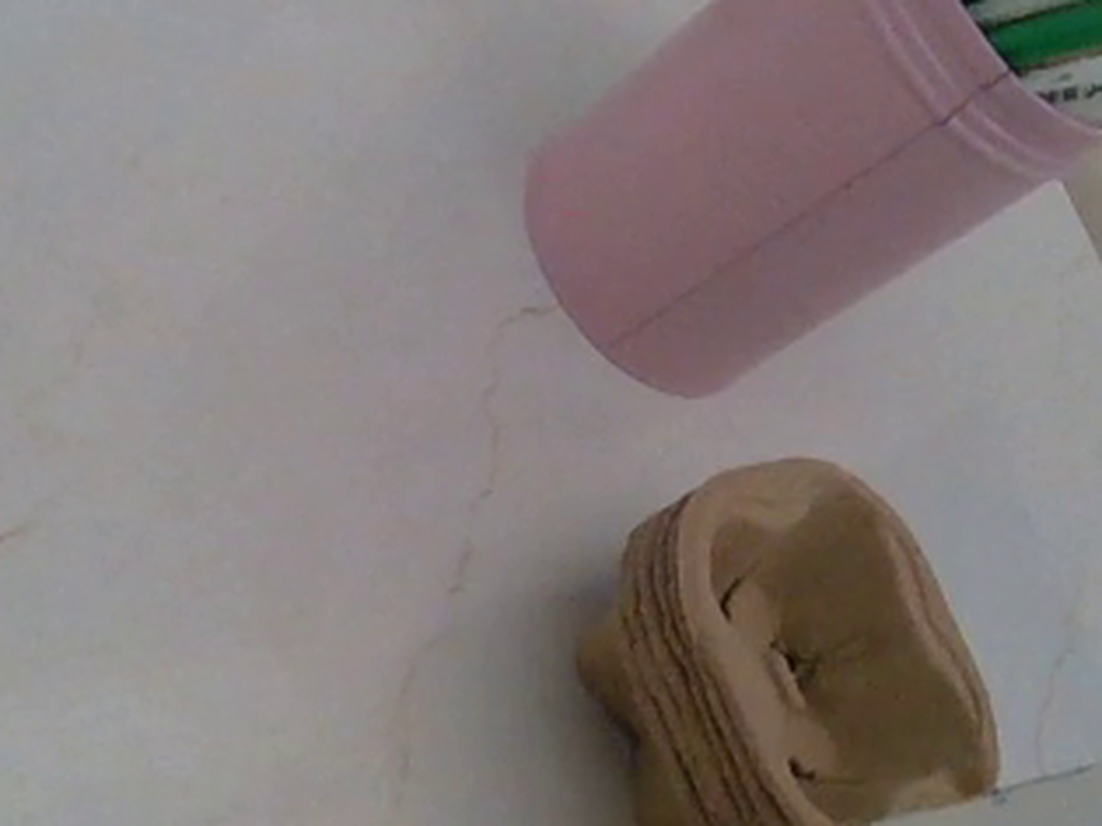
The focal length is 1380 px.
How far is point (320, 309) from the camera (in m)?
0.383
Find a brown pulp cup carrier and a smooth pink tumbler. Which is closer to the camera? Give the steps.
Brown pulp cup carrier: pixel (753, 708), depth: about 31.8 cm
Smooth pink tumbler: pixel (834, 120), depth: about 37.0 cm
Comparison: 31.8 < 37.0
Closer to the camera: brown pulp cup carrier
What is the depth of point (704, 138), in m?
0.399
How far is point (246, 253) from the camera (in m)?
0.375
